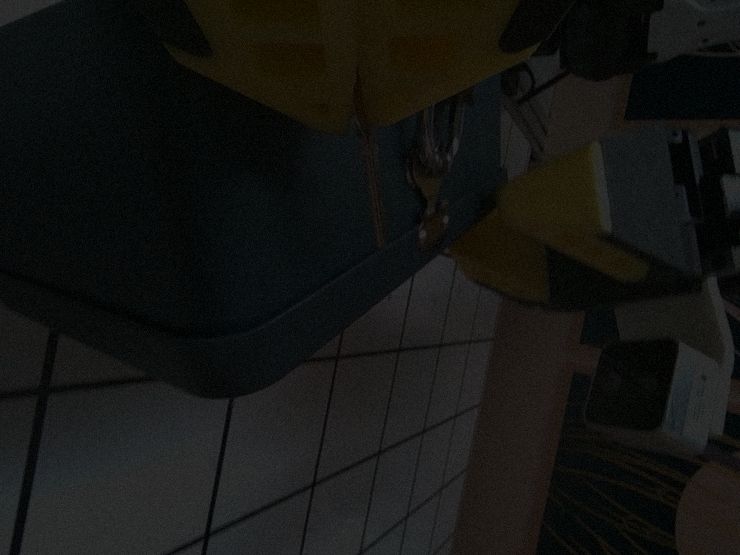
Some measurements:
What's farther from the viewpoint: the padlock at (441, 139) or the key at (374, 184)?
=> The padlock.
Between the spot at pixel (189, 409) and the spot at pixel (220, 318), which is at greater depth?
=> The spot at pixel (189, 409).
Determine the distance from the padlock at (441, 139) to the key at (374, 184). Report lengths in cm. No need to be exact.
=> Roughly 5 centimetres.
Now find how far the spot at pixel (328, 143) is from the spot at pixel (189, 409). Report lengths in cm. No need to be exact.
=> Roughly 19 centimetres.
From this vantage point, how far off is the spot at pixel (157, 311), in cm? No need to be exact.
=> Roughly 9 centimetres.
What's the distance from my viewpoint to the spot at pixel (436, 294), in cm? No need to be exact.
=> Roughly 49 centimetres.
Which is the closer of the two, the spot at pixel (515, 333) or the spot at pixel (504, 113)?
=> The spot at pixel (504, 113).
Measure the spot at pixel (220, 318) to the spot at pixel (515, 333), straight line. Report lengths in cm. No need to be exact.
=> Roughly 70 centimetres.
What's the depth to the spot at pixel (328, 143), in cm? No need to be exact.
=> Roughly 11 centimetres.
